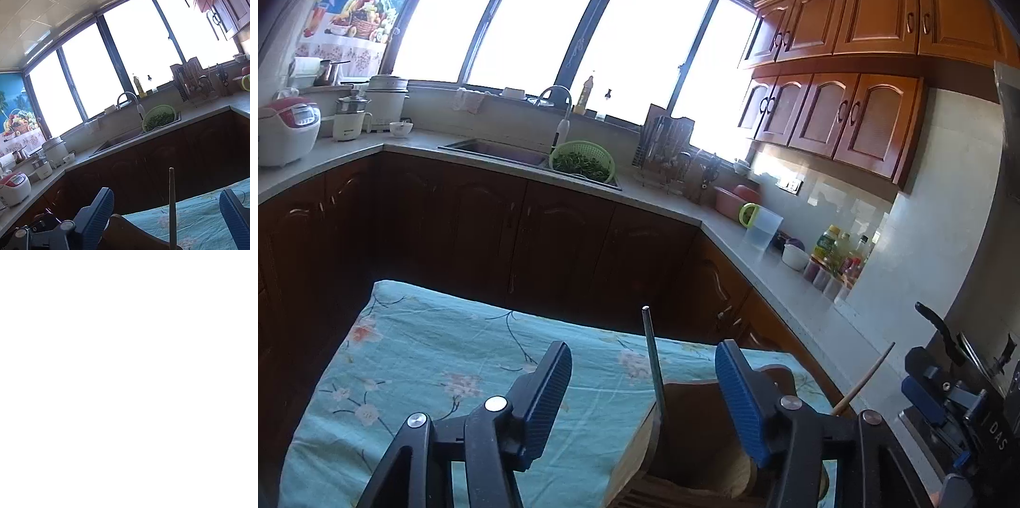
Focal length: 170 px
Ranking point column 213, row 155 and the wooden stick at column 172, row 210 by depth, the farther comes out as point column 213, row 155.
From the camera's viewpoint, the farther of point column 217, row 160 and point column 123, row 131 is point column 123, row 131.
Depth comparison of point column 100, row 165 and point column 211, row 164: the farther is point column 100, row 165.
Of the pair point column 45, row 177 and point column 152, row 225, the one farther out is point column 45, row 177.
